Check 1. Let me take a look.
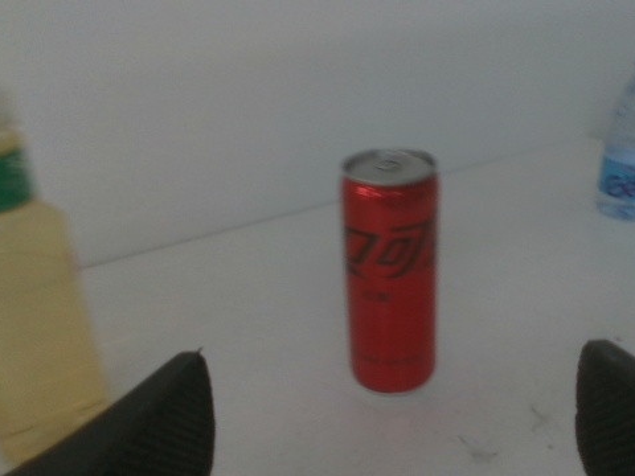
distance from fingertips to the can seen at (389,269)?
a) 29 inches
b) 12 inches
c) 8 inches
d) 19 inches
c) 8 inches
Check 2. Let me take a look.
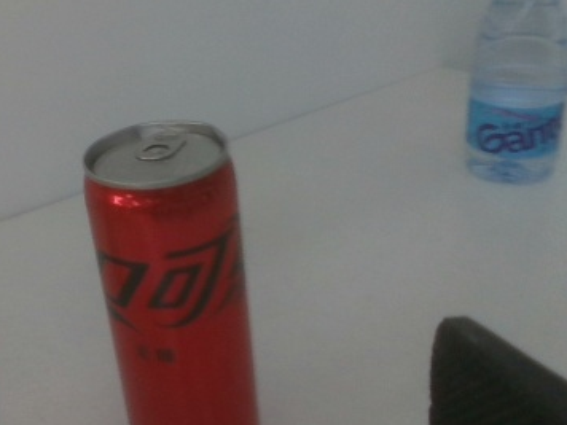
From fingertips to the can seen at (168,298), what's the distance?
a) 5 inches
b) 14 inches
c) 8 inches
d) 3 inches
a) 5 inches
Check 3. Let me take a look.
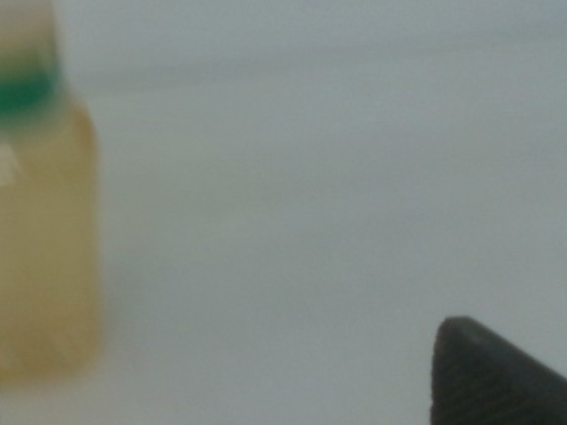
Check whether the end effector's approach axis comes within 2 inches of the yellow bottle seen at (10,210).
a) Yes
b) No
b) No
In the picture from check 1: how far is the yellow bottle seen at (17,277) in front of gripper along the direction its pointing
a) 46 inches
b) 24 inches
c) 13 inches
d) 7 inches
d) 7 inches
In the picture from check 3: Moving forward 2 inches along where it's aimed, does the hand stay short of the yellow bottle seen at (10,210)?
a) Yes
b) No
a) Yes
